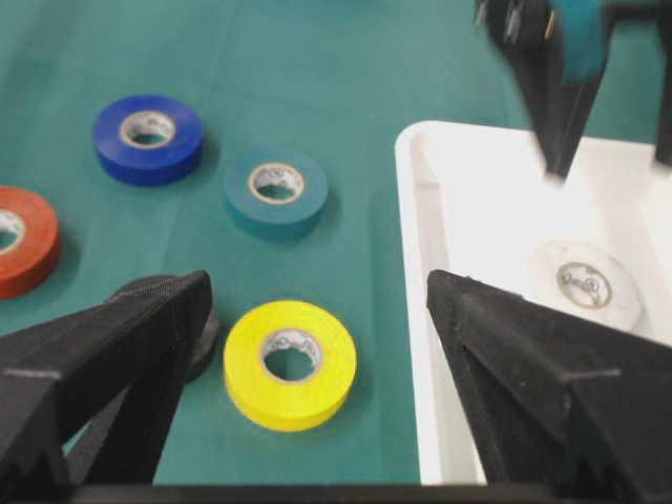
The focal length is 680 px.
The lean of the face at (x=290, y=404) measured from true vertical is 88 degrees.
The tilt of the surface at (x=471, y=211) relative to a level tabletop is 0 degrees.
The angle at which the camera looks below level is 51 degrees.
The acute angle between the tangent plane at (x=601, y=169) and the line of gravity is 16 degrees.
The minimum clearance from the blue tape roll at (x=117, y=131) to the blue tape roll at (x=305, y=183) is 2.6 cm.
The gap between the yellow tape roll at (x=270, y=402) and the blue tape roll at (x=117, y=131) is 12.1 cm.
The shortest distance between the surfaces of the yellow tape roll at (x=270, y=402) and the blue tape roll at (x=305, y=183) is 5.9 cm.
